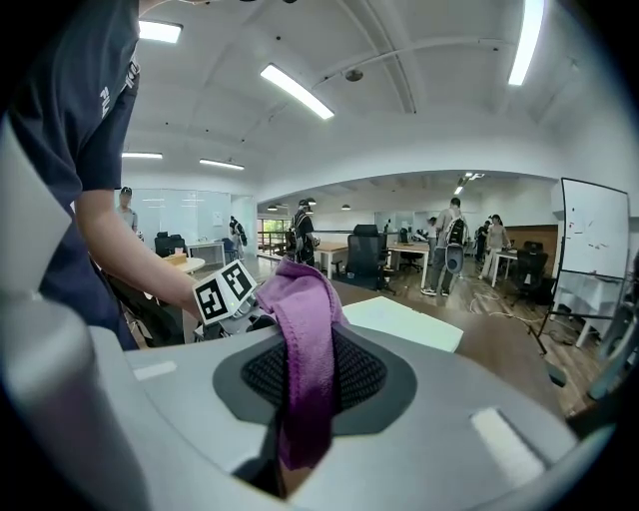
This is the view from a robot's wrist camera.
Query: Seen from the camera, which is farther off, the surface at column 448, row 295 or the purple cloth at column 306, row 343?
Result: the surface at column 448, row 295
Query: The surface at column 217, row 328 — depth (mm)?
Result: about 186 millimetres
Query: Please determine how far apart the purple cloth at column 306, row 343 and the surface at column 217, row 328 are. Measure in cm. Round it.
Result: about 19 centimetres
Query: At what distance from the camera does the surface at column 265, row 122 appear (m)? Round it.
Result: about 2.92 metres
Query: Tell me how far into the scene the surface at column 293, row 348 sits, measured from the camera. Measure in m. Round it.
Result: about 0.08 metres
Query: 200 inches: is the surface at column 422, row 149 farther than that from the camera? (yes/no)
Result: no
